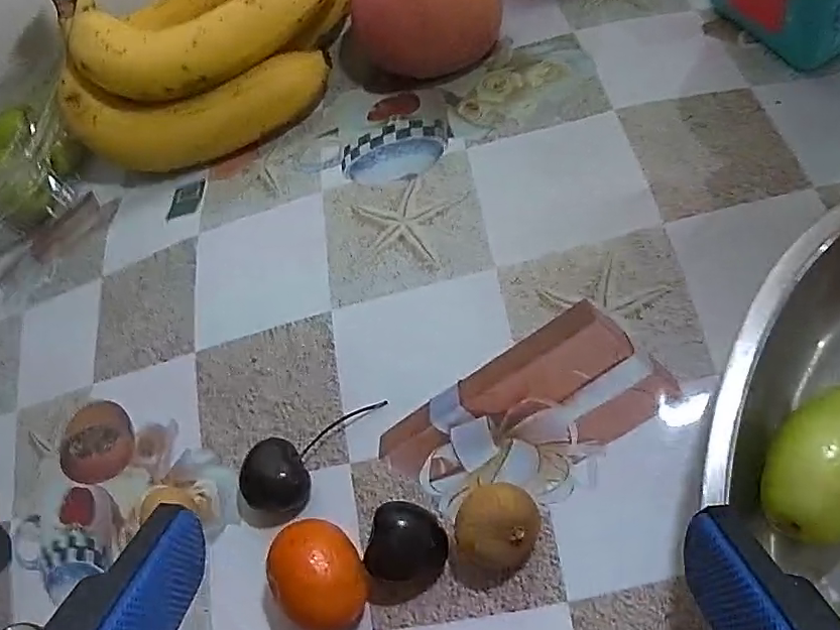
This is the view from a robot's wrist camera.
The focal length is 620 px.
Q: Sliding the green pear-shaped fruit @ (827, 464) straight sideways out of the frame, which way is the longer trip, left or right?
A: Left.
Q: Compared with the small brown fruit @ (497, 526), which side edge of the frame is the green pear-shaped fruit @ (827, 464) farther from, right or left?
A: Left.
